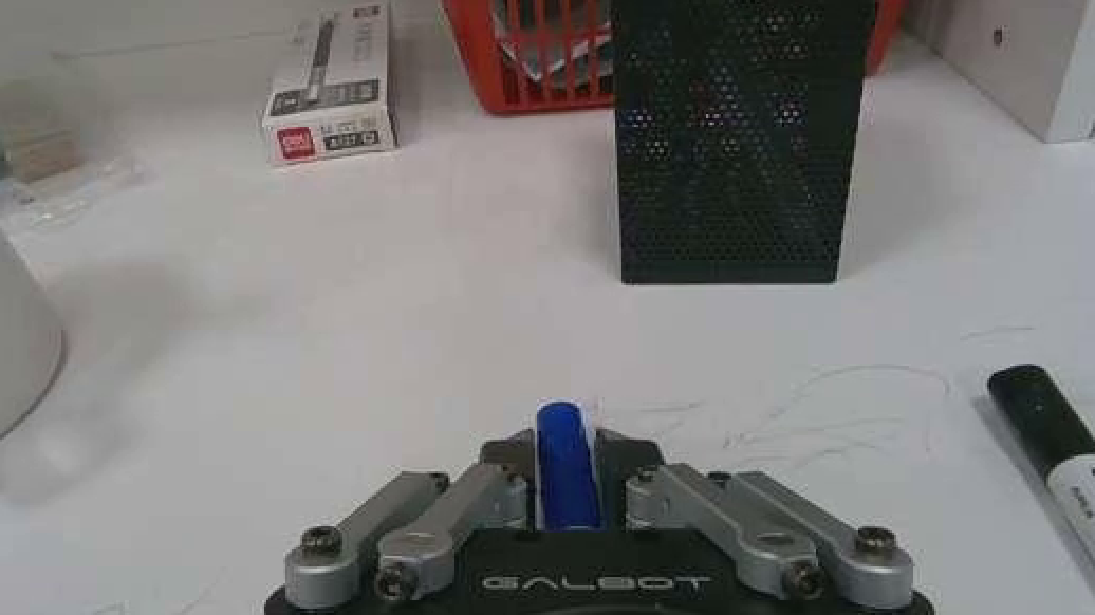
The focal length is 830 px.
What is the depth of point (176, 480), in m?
0.23
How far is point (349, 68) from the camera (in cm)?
40.3
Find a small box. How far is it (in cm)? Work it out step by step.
Position in the image: (328, 108)
Opposite edges: (272, 91), (387, 75)
Size in pixels = √((387 − 272)² + (91 − 75)²) = 116 px
Physical size ≈ 5.5 cm
Depth = focal length × physical size / size in pixels = 830 × 5.5 / 116 = 39.4 cm
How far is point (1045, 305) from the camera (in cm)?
25.6
